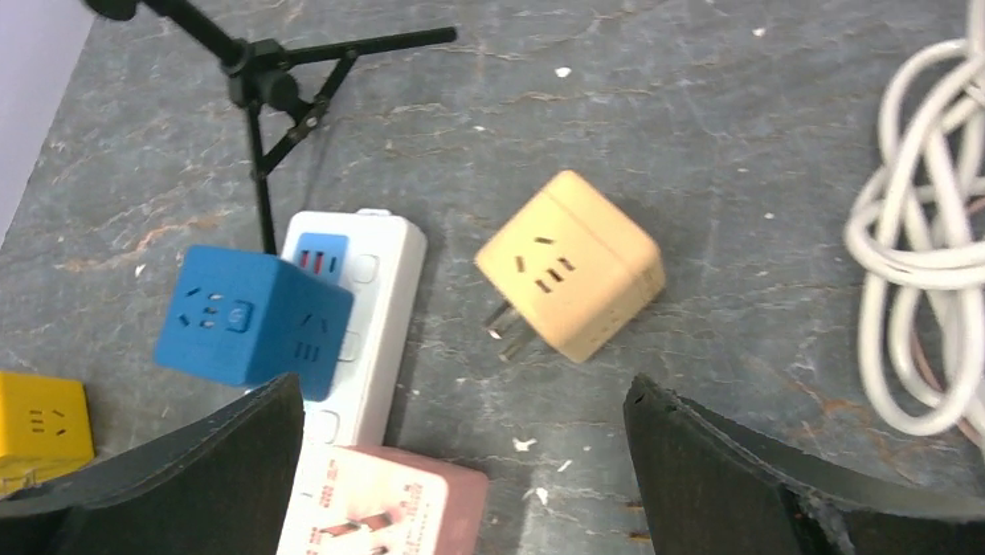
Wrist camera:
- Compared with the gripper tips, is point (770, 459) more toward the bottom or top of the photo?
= bottom
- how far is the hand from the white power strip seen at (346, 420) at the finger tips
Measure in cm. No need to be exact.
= 15
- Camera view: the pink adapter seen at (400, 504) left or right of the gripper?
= left
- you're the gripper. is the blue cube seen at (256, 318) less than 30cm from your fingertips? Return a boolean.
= true
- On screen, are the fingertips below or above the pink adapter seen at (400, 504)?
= above
